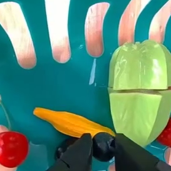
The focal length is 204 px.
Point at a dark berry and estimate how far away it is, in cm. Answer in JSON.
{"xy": [103, 144], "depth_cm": 10.6}
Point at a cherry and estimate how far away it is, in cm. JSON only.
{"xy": [10, 148], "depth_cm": 14.0}
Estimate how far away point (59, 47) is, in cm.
15.3
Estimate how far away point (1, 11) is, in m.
0.143
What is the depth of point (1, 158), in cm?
13.9
